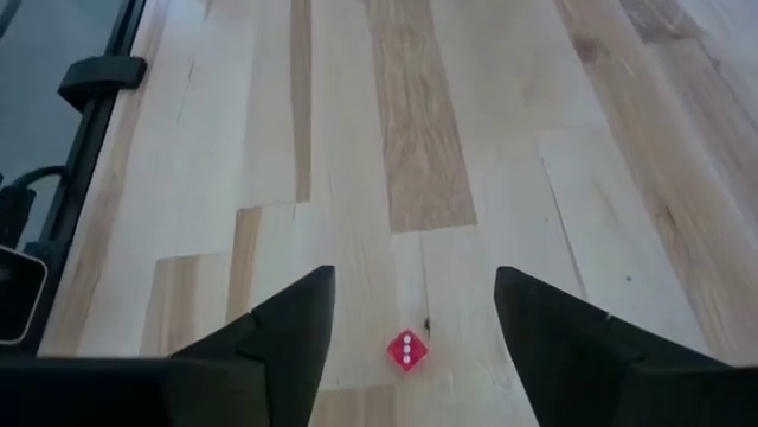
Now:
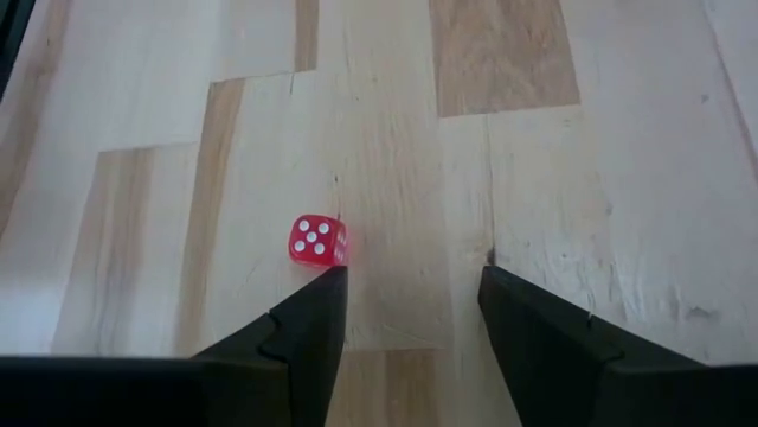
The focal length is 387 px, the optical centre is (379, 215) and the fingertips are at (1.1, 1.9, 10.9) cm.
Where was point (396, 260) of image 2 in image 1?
[368, 327]
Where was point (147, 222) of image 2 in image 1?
[196, 310]
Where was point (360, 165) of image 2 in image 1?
[342, 267]
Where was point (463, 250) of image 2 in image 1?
[410, 317]
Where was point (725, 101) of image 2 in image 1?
[557, 223]
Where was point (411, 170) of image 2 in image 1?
[375, 270]
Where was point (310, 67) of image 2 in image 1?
[306, 199]
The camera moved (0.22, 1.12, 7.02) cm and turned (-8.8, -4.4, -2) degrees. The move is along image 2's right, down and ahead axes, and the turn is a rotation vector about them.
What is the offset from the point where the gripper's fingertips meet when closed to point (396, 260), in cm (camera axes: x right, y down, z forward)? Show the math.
Match in image 1: (368, 327)
Lens distortion: small
Without the rotation = (368, 327) rotated by (8.8, 4.4, 2) degrees = (395, 265)
Shift in y = 265 - 260 = 5 px, too small to triangulate
Estimated depth ~ 11.2 cm
Right of the camera = (x - centre x) * depth / focal length = (396 - 379) * 11.2 / 387 = 0.5 cm
Down from the camera = (y - centre y) * depth / focal length = (260 - 215) * 11.2 / 387 = 1.3 cm
Offset = (right, down, depth) - fingertips = (0.5, 1.3, 11.2) - (1.1, 1.9, 10.9) = (-0.6, -0.6, 0.3) cm
Between the fingers? yes
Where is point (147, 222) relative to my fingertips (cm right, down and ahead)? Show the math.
Match in image 1: (196, 310)
Lens distortion: small
Without the rotation = (196, 310) rotated by (8.8, 4.4, 2) degrees = (233, 241)
Shift in x = 233 - 147 = 86 px
Pixels from centre = 233 - 379 = -146 px
Depth = (focal length * move right - pixels from centre * move ahead) / shift = (387 * 0.22 - (-146) * 7.02) / 86 = (85.14 - (-1024.92)) / 86 = 1110.06 / 86 = 12.9 cm
Right of the camera = (x - centre x) * depth / focal length = (147 - 379) * 12.9 / 387 = -7.7 cm
Down from the camera = (y - centre y) * depth / focal length = (222 - 215) * 12.9 / 387 = 0.2 cm
Offset = (right, down, depth) - fingertips = (-7.7, 0.2, 12.9) - (1.1, 1.9, 10.9) = (-8.8, -1.7, 2.0) cm
Between the fingers? no
